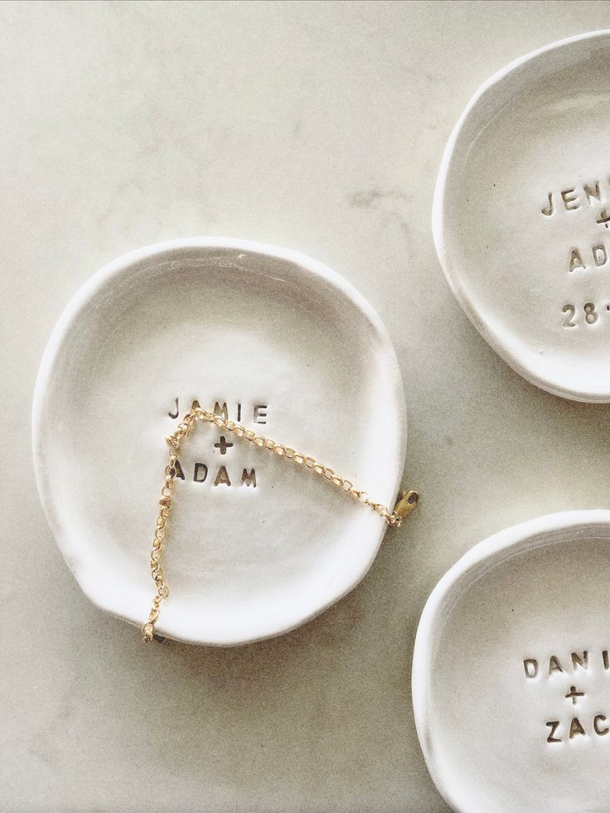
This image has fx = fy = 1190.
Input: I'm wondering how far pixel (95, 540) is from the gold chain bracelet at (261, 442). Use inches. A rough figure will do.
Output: 2 in
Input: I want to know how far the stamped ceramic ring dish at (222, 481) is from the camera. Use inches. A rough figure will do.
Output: 12 in
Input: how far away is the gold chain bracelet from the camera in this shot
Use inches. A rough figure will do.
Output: 12 in
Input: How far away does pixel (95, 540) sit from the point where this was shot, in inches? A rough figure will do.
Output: 11 in
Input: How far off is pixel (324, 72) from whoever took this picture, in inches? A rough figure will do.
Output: 12 in
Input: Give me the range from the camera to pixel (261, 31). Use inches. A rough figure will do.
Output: 12 in
